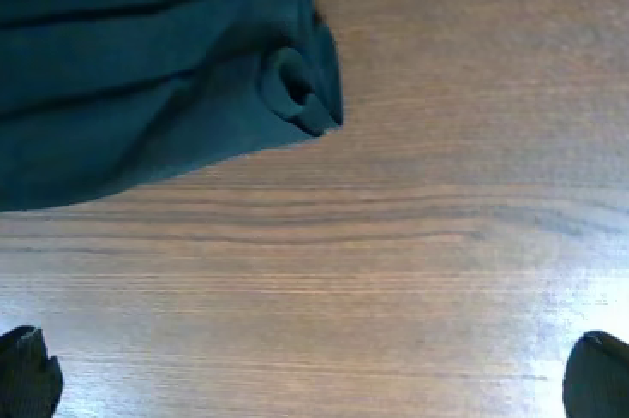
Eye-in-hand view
required lateral move for the dark fabric at 31,57 - left
the dark fabric at 31,57 range from camera - 0.298 m
